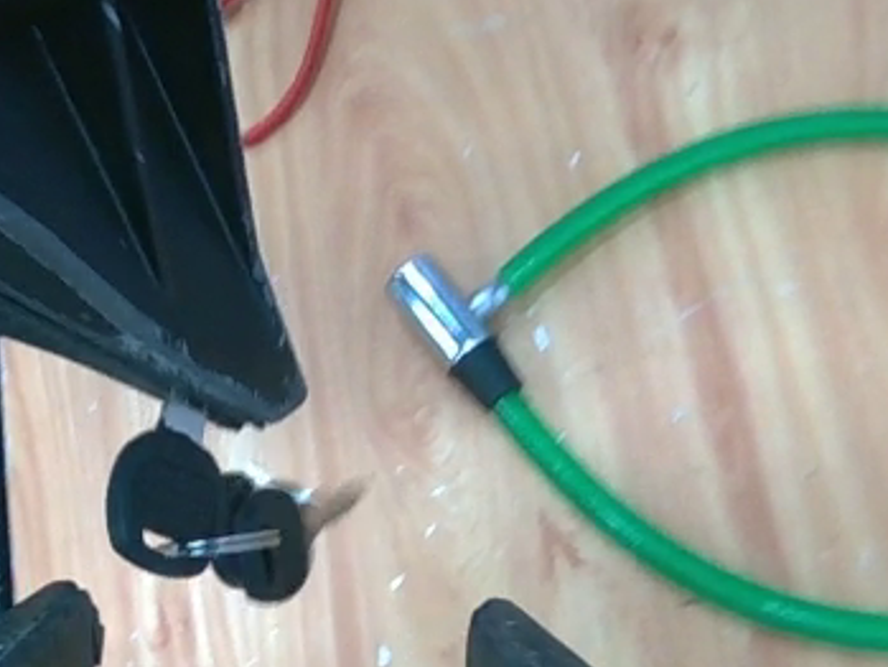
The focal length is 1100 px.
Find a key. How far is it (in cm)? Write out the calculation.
Pixel: (169, 512)
Edges: (136, 566), (197, 443)
Span in pixels = √((197 - 136)² + (566 - 443)²) = 137 px
Physical span ≈ 2.3 cm
Distance from the camera = focal length × physical span / span in pixels = 1100 × 2.3 / 137 = 18.5 cm
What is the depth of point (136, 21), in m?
0.17
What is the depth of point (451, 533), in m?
0.38
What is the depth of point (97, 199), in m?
0.17
